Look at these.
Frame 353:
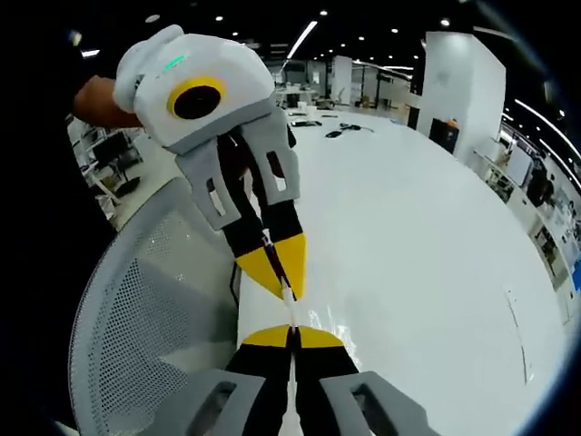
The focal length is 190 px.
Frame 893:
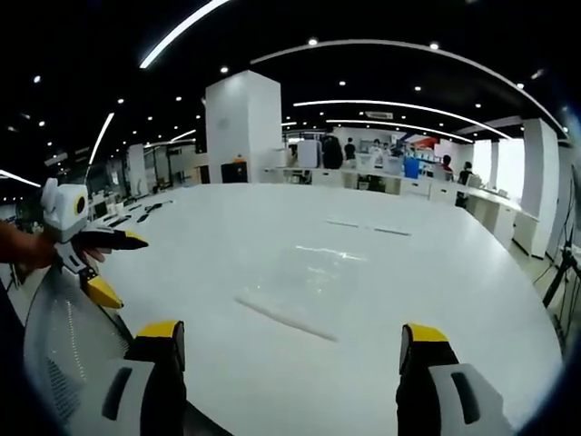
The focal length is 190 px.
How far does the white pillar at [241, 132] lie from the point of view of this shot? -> From the viewpoint of this photo, the white pillar at [241, 132] is 252.5 cm away.
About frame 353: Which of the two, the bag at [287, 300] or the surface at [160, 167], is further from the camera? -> Of the bag at [287, 300] and the surface at [160, 167], the one farther from the camera is the surface at [160, 167].
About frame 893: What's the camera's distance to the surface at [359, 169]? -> The surface at [359, 169] is at a depth of 233.9 cm.
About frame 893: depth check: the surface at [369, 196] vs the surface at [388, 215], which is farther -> In terms of distance to the camera, between the surface at [369, 196] and the surface at [388, 215] the larger belongs to the surface at [369, 196].
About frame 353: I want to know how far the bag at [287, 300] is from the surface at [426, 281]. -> Straight-line distance, the bag at [287, 300] to the surface at [426, 281]: 28.0 cm.
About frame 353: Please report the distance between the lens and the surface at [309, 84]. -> The depth at the surface at [309, 84] is 475.9 cm.
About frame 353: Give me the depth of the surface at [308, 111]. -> Relative to the camera, the surface at [308, 111] sits at a depth of 107.0 cm.
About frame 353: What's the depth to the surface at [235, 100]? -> The z-distance from the camera to the surface at [235, 100] is 8.2 cm.
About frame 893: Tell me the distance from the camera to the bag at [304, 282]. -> The distance from the camera to the bag at [304, 282] comes out to 34.6 cm.
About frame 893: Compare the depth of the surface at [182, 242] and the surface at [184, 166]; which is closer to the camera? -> Of the surface at [182, 242] and the surface at [184, 166], the one in front from the camera's view is the surface at [182, 242].
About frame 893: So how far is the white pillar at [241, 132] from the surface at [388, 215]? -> distance from the white pillar at [241, 132] to the surface at [388, 215] is roughly 259.8 cm
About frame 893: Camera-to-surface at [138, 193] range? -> The surface at [138, 193] lies at roughly 460.0 cm from the camera.
